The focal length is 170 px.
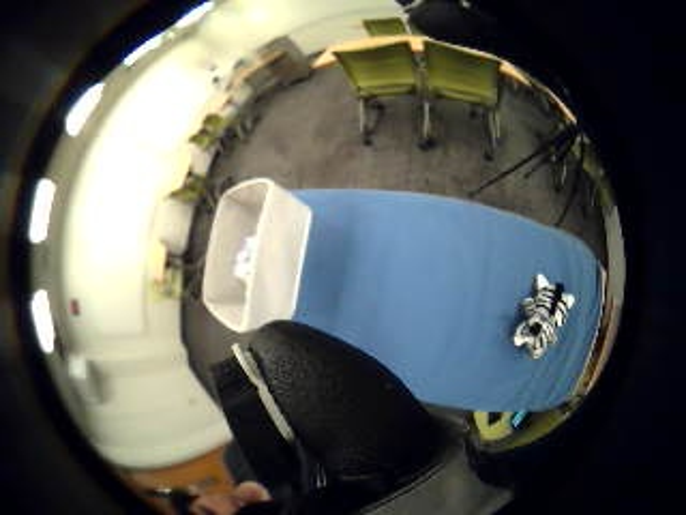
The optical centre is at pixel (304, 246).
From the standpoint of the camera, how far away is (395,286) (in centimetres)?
32.7

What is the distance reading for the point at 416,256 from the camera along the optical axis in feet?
1.033

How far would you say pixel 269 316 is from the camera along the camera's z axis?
0.382 metres

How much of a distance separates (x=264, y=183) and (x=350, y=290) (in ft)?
1.086

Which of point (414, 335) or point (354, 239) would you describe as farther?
point (354, 239)

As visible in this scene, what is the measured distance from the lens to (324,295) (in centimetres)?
40.8

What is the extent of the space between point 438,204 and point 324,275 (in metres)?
0.322

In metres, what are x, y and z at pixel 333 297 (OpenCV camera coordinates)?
(0.070, 0.125, 0.395)

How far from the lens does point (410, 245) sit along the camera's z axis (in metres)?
0.326

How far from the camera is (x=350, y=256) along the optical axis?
0.393m

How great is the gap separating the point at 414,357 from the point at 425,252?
23.0cm

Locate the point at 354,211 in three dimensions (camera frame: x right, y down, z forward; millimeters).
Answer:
(127, -90, 409)

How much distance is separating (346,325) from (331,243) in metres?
0.206

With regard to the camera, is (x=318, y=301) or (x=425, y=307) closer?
(x=425, y=307)

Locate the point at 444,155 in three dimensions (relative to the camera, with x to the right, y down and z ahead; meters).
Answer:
(0.973, -0.634, 0.833)

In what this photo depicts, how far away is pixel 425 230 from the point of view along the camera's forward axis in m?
0.313

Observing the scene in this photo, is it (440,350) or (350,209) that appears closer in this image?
(440,350)

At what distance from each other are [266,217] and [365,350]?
37.7 cm

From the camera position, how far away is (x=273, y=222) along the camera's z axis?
1.224 ft

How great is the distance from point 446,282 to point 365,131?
4.481ft

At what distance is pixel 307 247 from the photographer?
0.460 m
